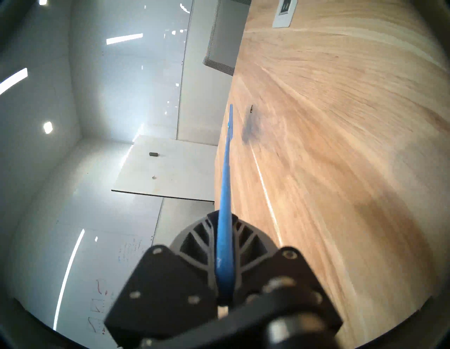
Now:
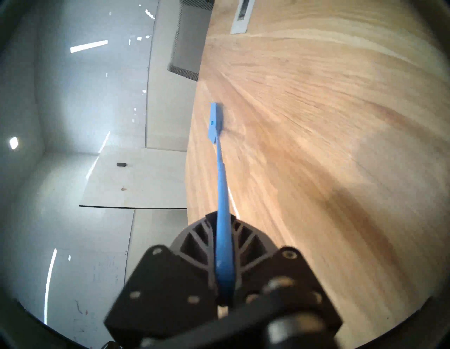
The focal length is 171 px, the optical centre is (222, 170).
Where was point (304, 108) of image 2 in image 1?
[355, 105]
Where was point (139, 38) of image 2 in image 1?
[173, 32]
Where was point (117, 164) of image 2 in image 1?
[149, 153]
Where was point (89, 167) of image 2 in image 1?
[123, 154]
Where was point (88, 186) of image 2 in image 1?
[121, 173]
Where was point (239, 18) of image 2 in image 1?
[281, 13]
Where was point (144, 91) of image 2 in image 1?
[177, 84]
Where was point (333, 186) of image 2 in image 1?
[381, 186]
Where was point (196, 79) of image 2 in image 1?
[232, 74]
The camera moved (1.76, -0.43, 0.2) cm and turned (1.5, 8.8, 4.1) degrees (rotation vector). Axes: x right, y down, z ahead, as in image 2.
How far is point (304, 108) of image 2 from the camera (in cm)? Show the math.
Match in image 1: (355, 105)
Lens distortion: too large to triangulate
Estimated depth ≈ 16.3 cm
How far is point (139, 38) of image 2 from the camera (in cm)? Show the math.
Match in image 1: (173, 32)
Lens distortion: too large to triangulate
Estimated depth ≈ 194.8 cm
